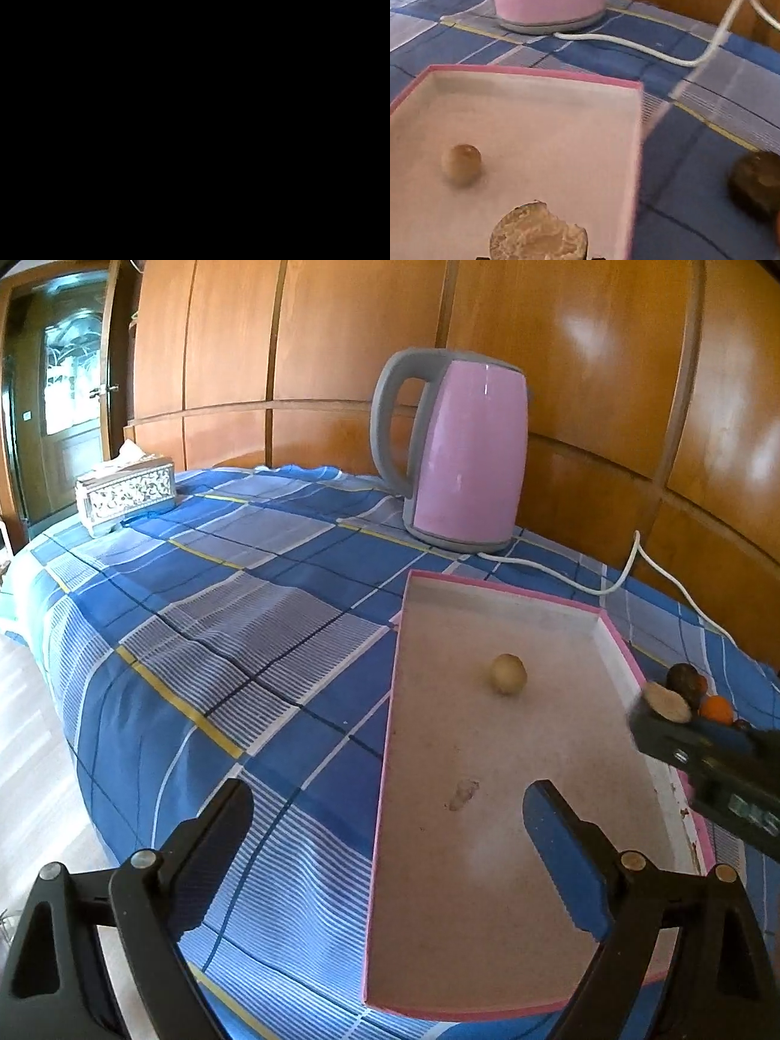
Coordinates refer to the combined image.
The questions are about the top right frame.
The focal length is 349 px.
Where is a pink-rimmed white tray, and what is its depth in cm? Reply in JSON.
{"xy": [525, 97], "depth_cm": 29.0}
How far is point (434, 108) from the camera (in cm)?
29.8
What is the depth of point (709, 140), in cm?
25.6
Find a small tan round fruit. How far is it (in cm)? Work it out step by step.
Position in the image: (463, 165)
Endpoints: (443, 168), (483, 164)
Apparent size = √((483 − 443)² + (168 − 164)²) = 40 px
Real size ≈ 2.7 cm
Distance from the camera = focal length × real size / apparent size = 349 × 2.7 / 40 = 23.6 cm
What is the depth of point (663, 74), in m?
0.316
